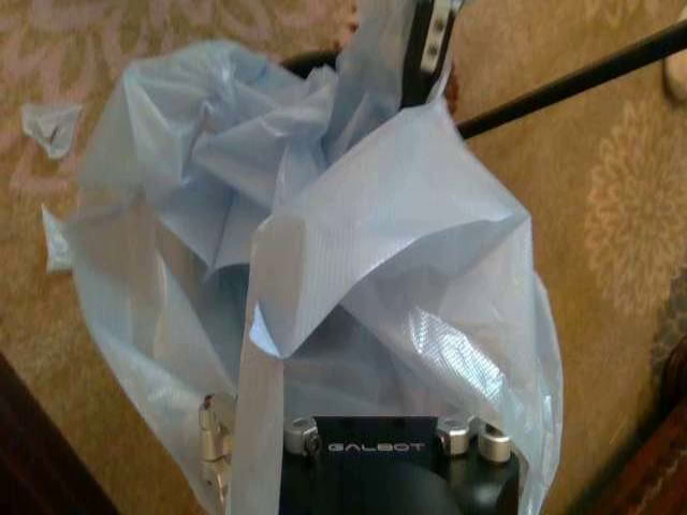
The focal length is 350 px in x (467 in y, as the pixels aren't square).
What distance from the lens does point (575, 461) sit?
0.735m

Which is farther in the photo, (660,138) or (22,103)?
(660,138)

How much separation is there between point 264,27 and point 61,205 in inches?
11.74

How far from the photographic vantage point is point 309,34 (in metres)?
0.469

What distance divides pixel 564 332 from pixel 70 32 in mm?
859

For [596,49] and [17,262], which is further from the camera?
[596,49]

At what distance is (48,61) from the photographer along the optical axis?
39.3 cm

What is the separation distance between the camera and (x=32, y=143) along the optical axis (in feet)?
1.311

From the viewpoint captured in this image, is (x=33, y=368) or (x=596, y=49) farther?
(x=596, y=49)

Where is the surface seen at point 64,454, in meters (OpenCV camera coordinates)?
(-0.355, 0.177, 0.434)

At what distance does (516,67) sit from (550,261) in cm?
27.4

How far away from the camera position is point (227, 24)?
43.8cm

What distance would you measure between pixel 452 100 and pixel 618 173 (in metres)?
0.378

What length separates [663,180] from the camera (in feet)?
2.307

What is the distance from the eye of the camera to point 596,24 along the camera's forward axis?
23.66 inches

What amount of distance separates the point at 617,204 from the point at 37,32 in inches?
36.66

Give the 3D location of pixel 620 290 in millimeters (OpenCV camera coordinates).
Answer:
(564, 37, 715)

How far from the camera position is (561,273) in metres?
0.668

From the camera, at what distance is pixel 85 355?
44.9 centimetres

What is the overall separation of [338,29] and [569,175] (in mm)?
465

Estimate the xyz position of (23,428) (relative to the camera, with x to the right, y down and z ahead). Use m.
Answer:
(-0.377, 0.141, 0.403)
